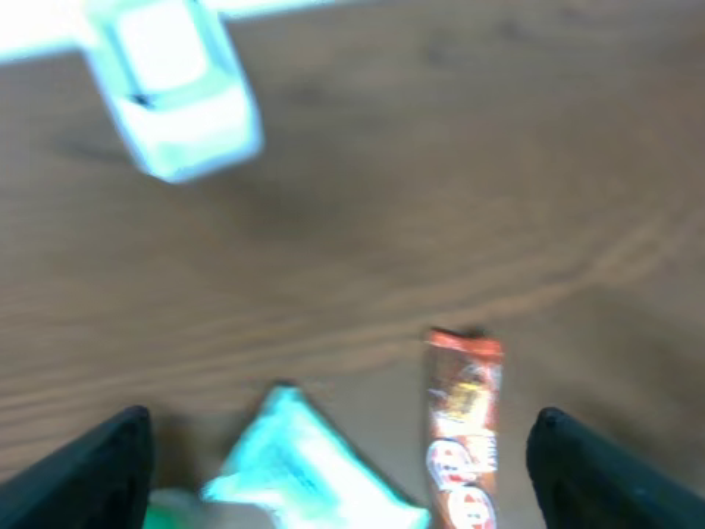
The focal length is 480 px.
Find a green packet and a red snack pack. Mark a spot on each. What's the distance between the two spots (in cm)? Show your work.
Green packet: pixel (294, 470), depth ~ 32.6 cm
Red snack pack: pixel (463, 357), depth ~ 37.0 cm
Gap across the image ~ 14.5 cm
Depth gap = 37.0 - 32.6 = 4.4 cm
Distance = sqrt(gap across the image**2 + depth gap**2) = sqrt(14.5**2 + 4.4**2) = 15.2 cm
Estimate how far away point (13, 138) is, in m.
0.384
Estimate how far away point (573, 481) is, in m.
0.079
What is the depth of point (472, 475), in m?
0.343
